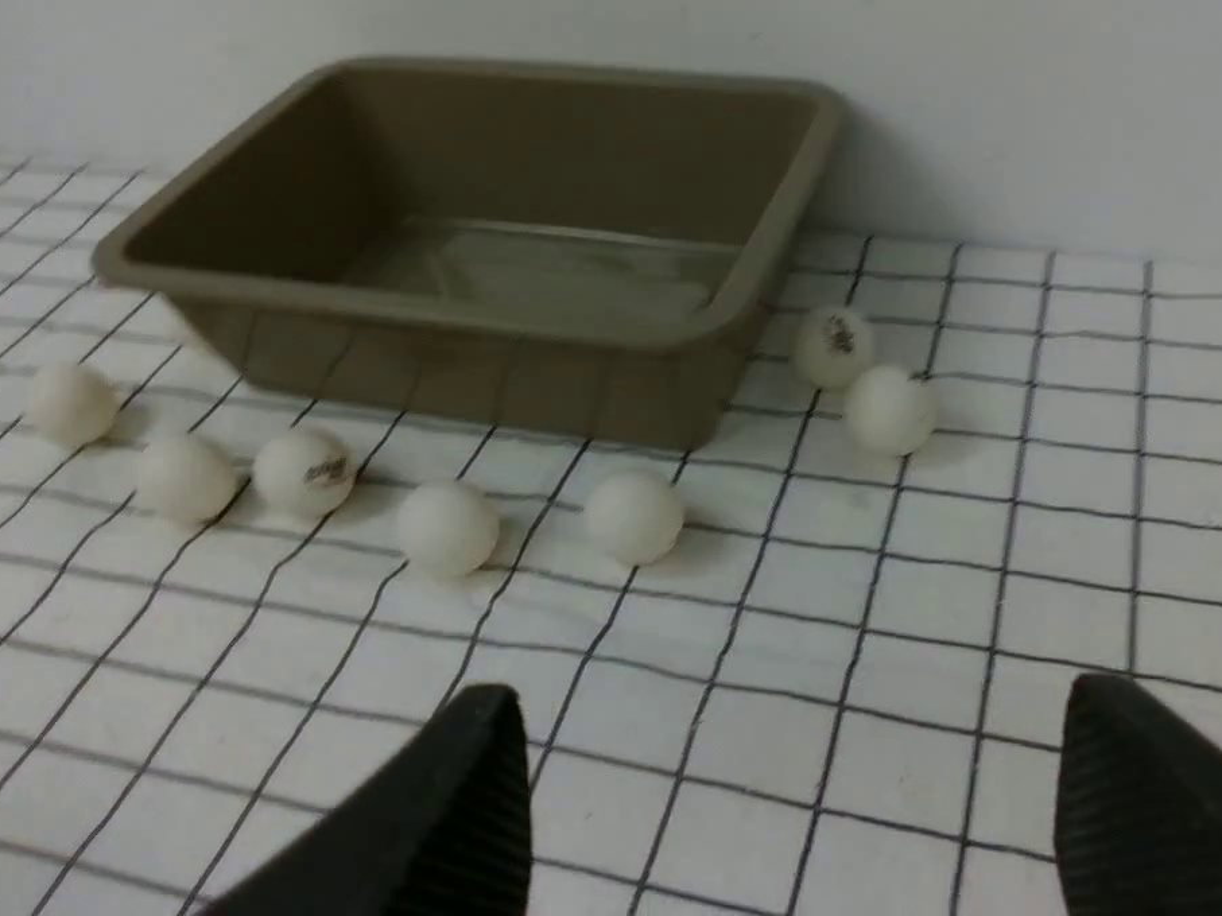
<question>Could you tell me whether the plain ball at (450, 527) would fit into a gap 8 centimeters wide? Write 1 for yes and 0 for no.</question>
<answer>1</answer>
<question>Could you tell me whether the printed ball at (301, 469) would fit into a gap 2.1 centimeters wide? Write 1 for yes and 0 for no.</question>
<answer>0</answer>
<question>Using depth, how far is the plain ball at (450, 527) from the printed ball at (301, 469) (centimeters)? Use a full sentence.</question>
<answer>As the crow flies, the plain ball at (450, 527) to the printed ball at (301, 469) is 7.2 centimeters.</answer>
